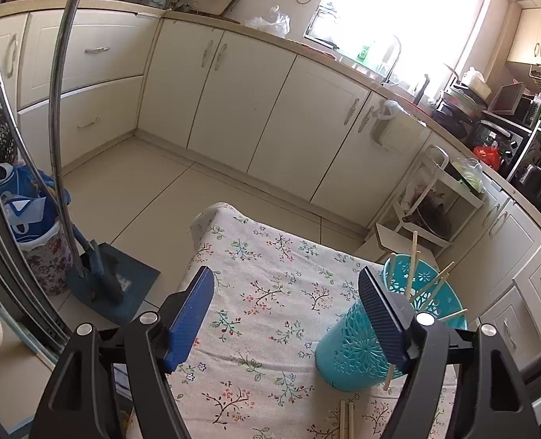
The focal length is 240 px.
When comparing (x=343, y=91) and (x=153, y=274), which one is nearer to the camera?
(x=153, y=274)

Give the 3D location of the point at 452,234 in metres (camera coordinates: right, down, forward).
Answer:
(0.955, 0.092, 1.012)

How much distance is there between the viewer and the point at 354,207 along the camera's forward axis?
127.7 centimetres

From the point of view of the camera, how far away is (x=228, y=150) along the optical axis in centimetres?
122.7

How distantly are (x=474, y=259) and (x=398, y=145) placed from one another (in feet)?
2.175

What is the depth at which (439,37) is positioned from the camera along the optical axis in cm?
101.9

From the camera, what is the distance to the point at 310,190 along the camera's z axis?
4.176 feet

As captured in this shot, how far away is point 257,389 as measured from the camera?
224mm

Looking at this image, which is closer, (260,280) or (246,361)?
(246,361)

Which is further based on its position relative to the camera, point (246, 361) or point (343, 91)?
point (343, 91)

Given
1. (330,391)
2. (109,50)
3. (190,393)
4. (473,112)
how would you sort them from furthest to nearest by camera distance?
(473,112), (109,50), (330,391), (190,393)

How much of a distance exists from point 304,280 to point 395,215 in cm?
95.7

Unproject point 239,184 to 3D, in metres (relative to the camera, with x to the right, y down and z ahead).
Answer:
(-0.170, -0.193, 1.321)

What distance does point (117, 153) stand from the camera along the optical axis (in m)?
1.107

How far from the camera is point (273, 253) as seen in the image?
40.2 centimetres

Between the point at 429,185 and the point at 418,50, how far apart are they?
43.43 inches

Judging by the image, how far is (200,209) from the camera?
106.9 cm

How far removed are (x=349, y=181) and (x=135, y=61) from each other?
1291 mm

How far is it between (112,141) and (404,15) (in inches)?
80.08

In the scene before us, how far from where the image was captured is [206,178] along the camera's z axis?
1.256m

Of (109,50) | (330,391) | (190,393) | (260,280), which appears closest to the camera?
(190,393)

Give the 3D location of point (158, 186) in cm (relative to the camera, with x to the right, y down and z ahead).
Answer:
(-54.1, -15.1, 106.5)

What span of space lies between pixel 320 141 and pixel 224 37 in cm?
69.7
